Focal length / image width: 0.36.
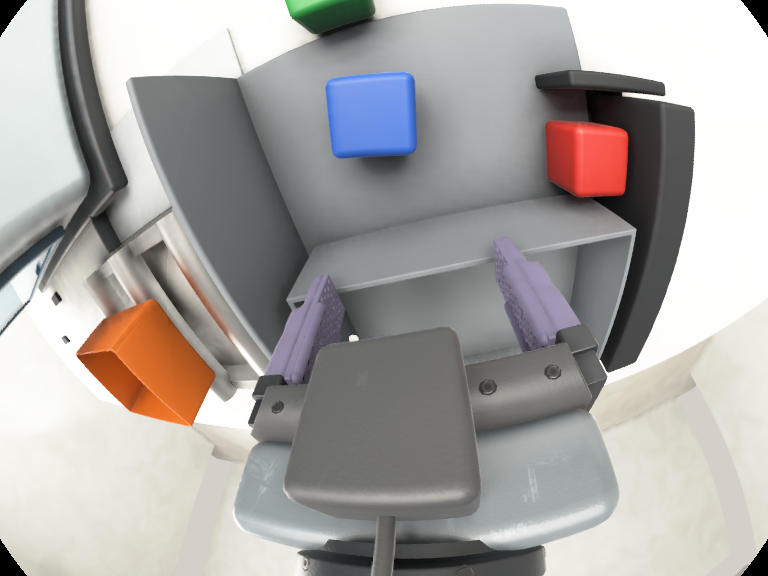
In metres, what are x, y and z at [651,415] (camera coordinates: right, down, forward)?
(3.490, 1.663, 2.109)

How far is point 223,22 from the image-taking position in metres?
0.126

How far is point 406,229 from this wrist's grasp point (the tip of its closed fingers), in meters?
0.063

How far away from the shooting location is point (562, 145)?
149mm

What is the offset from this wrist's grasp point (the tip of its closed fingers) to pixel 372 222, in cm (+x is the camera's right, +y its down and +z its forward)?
(-2.7, -4.9, 7.2)

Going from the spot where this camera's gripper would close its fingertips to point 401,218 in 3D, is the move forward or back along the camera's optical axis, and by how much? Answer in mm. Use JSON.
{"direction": "forward", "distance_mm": 68}

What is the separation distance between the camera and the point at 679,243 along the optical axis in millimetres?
126

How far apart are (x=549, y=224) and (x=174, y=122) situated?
0.236m

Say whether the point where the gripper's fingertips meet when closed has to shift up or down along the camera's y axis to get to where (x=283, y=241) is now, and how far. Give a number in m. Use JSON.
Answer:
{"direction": "up", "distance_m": 0.031}

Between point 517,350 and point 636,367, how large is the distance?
346 millimetres

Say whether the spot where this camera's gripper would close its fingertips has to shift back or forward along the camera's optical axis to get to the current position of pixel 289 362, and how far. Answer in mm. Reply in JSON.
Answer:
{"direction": "back", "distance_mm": 51}

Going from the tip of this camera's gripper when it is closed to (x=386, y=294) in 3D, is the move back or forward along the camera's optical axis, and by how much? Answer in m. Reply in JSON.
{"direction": "forward", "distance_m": 0.098}

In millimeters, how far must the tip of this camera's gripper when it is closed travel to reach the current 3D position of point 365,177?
100

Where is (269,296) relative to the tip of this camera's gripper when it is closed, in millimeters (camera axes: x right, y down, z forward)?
(-95, 12, 21)

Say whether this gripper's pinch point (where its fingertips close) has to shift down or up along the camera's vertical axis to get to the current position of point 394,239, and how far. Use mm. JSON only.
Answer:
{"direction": "up", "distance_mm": 29}

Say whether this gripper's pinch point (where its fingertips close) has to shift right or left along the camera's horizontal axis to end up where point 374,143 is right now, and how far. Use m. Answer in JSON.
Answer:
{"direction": "left", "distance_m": 0.023}

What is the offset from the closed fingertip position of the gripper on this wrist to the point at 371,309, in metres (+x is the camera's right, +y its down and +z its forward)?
(-0.029, 0.027, 0.109)

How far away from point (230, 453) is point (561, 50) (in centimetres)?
478.6

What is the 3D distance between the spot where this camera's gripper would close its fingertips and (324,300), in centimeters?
5.2

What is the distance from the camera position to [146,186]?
210mm
